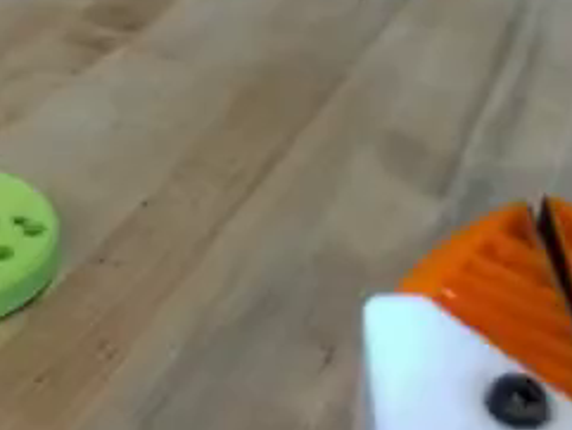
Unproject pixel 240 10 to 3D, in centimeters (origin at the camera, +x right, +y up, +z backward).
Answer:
(-3.1, 14.4, -60.9)

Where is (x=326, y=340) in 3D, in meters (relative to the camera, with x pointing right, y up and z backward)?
(0.018, -0.055, -0.376)

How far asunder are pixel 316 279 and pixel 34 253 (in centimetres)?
12.6

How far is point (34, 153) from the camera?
1.493ft

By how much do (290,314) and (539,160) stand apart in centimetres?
20.7

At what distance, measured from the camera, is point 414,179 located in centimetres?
47.6

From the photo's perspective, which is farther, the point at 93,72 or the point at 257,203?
the point at 93,72

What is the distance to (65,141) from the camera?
0.47 m

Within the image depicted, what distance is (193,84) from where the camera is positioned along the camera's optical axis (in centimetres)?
52.5

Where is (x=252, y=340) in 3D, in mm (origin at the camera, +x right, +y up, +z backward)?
(-14, -54, -372)

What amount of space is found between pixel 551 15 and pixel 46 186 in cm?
42.9

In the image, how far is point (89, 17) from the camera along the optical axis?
57.2 cm

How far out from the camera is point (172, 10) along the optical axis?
596 millimetres

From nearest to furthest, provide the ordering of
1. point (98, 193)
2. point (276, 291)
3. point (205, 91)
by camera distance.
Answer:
point (276, 291), point (98, 193), point (205, 91)

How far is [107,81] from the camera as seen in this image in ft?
1.69

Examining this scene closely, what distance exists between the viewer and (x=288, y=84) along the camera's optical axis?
1.769ft

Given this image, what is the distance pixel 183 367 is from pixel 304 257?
0.289ft

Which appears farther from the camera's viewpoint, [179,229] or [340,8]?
[340,8]

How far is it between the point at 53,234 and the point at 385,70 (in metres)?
0.27

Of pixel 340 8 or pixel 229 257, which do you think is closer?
pixel 229 257

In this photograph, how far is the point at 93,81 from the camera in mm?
514

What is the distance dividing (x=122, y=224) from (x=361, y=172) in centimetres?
13.7

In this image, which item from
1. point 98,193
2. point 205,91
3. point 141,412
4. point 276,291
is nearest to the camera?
point 141,412
